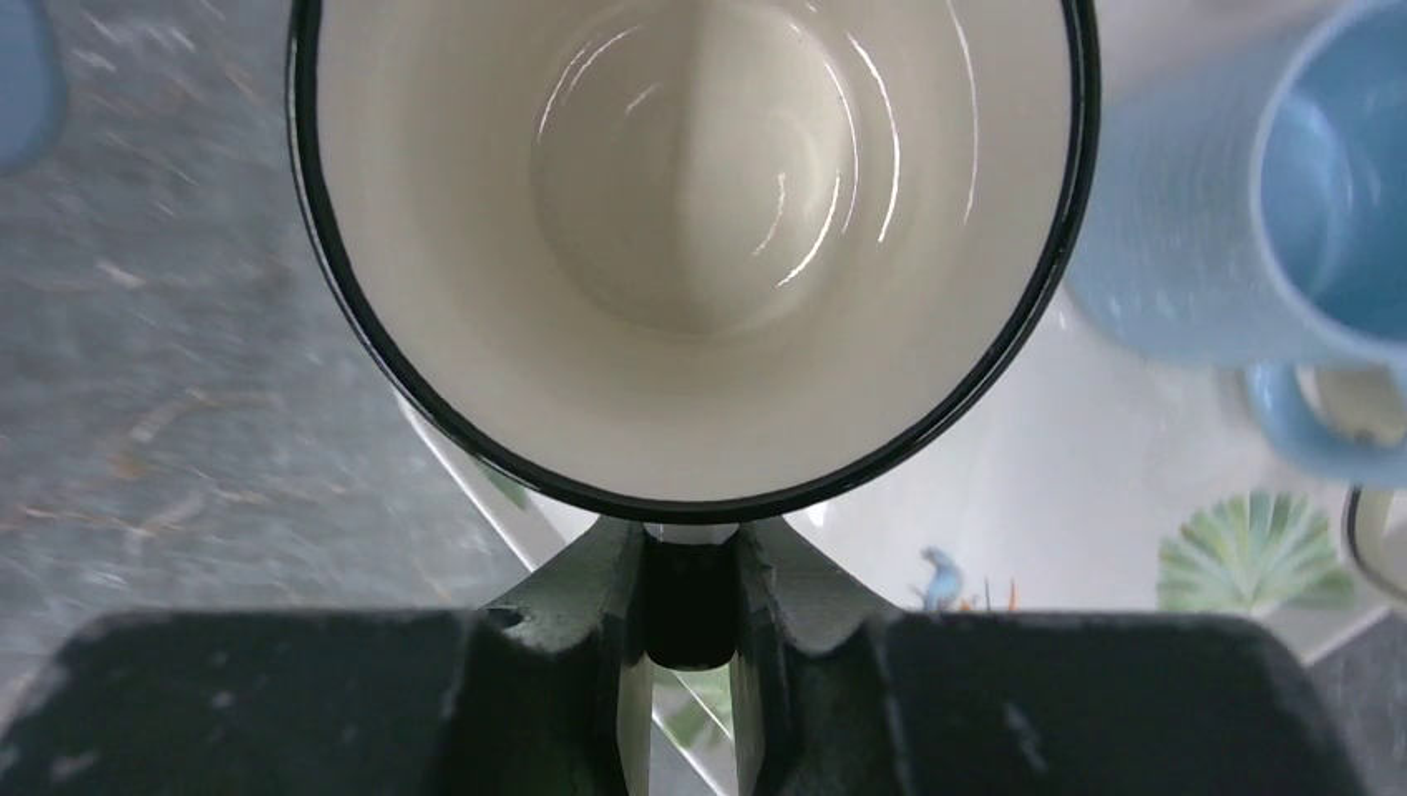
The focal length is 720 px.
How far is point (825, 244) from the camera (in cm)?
11.7
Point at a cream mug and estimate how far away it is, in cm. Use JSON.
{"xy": [691, 216], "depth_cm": 11.8}
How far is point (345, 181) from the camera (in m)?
0.087
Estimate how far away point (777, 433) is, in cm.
10.0
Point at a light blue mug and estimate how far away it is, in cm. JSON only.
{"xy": [1238, 269], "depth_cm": 17.6}
